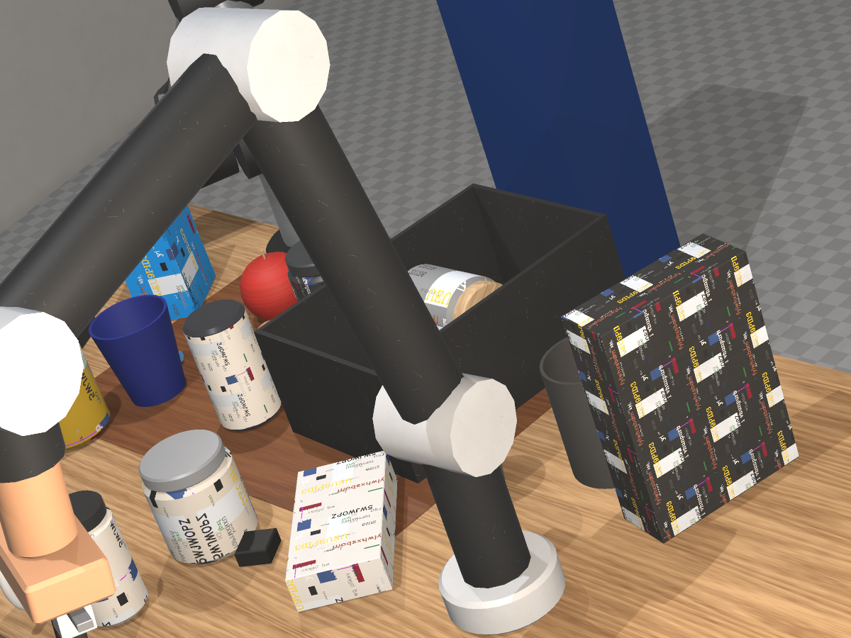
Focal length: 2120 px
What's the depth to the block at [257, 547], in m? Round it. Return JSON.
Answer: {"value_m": 1.9}
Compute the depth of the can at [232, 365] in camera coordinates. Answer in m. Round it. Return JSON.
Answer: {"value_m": 2.1}
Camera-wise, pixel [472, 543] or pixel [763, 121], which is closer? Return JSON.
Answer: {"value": "pixel [472, 543]"}
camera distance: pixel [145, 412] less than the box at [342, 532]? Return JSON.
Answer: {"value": false}
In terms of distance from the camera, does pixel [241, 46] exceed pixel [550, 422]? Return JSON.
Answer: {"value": false}
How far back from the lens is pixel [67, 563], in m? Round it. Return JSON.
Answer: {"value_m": 1.4}
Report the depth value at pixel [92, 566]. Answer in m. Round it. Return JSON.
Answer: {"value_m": 1.4}
